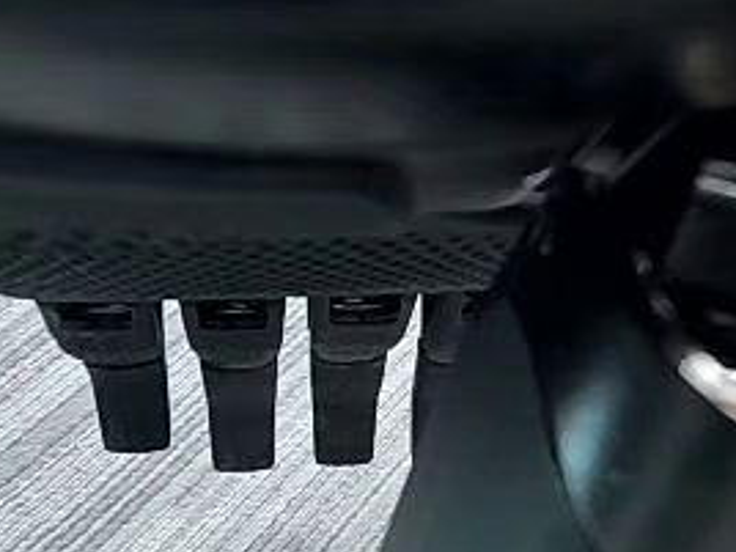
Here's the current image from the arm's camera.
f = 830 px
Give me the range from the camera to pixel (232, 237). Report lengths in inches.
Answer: 3.1
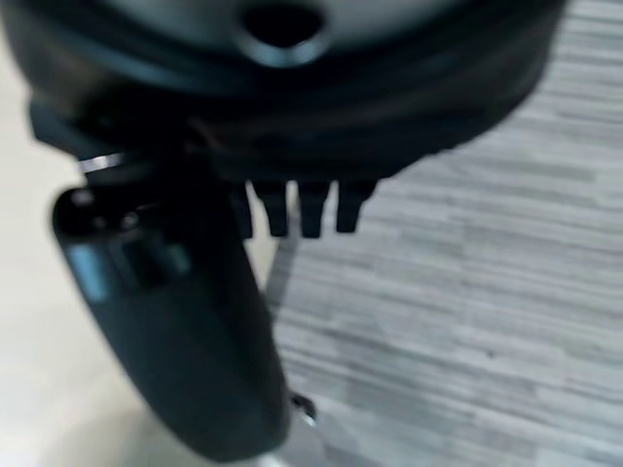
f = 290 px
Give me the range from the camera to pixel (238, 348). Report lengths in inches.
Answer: 2.7
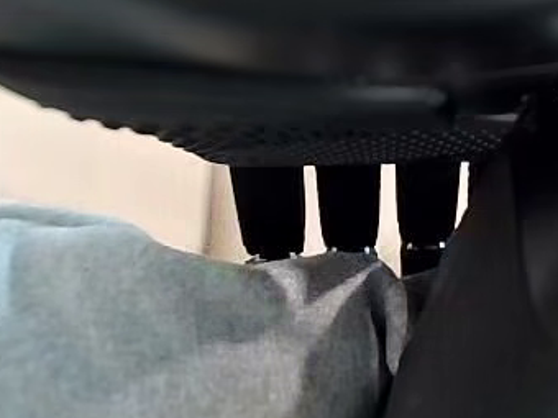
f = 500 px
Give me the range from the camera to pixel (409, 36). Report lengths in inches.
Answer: 2.0
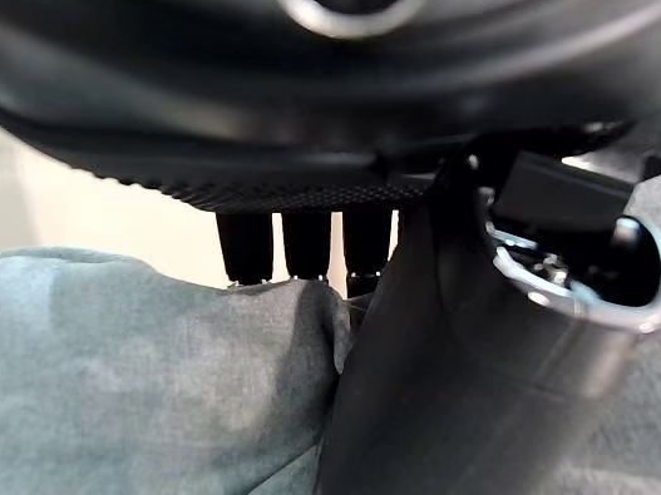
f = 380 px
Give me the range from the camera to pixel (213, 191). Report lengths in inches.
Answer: 2.9
